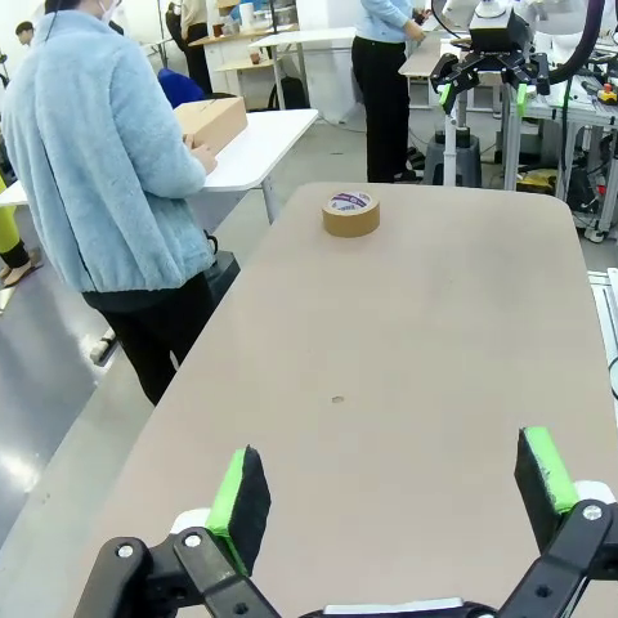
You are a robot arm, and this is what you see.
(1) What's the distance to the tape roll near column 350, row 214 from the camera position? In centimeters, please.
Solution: About 84.3cm.
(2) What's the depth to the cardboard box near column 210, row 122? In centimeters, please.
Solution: The depth is 121.8cm.
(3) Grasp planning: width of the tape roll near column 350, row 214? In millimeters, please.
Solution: Best guess: 106mm.
